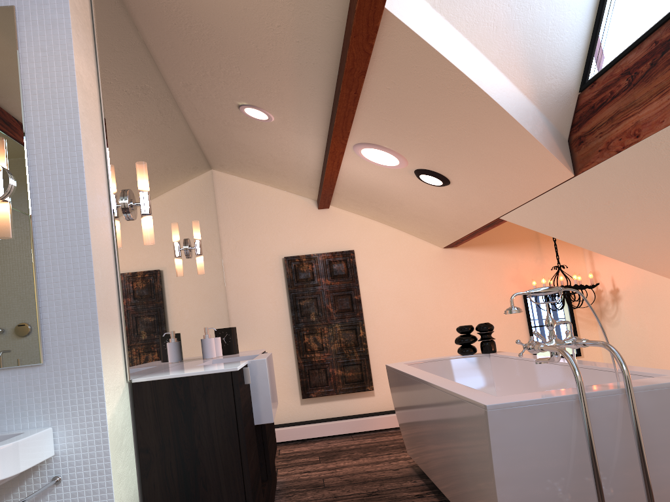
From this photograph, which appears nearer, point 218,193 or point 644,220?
point 644,220

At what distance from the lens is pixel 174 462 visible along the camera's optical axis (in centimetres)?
200

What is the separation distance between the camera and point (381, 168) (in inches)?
153

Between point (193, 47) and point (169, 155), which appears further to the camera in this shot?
point (169, 155)

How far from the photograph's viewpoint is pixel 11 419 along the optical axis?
1.74 metres

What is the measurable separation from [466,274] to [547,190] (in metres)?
2.30

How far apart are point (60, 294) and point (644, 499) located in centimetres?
202

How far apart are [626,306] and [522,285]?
0.90m

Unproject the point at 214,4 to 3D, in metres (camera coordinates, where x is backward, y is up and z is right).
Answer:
(-2.47, 1.15, -0.51)

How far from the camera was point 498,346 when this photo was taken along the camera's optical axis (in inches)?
211

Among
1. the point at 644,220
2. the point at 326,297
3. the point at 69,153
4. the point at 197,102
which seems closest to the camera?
the point at 69,153

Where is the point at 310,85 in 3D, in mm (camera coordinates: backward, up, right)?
(-2958, 961, -125)

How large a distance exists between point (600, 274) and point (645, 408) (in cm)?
369

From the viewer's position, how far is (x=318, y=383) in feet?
16.9

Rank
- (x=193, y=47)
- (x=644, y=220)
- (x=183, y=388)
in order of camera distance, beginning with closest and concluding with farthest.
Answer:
(x=183, y=388) < (x=644, y=220) < (x=193, y=47)

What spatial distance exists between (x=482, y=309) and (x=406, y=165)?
2229 mm

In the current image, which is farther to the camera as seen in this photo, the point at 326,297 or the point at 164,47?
the point at 326,297

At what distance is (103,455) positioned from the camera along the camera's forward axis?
5.74 feet

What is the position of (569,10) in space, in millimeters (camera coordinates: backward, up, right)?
(-2492, 1136, 1008)

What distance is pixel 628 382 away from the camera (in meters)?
1.84

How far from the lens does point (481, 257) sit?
544cm

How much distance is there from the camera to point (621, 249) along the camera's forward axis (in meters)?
3.05

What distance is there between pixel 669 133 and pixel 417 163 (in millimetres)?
1574
